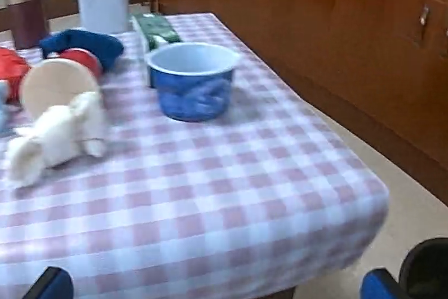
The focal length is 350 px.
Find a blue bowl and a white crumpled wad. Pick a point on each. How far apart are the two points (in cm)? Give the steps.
Blue bowl: pixel (192, 81), depth ≈ 27.9 cm
White crumpled wad: pixel (53, 139), depth ≈ 23.7 cm
Offset across the image ≈ 11.3 cm
Depth offset = 27.9 - 23.7 = 4.2 cm
Straight-line distance = √(offset across the image² + depth offset²) = √(11.3² + 4.2²) = 12.1 cm
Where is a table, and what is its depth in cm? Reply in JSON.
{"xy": [122, 194], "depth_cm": 23.5}
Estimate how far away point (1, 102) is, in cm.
30.6
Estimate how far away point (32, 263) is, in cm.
19.0
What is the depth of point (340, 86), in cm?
113.2
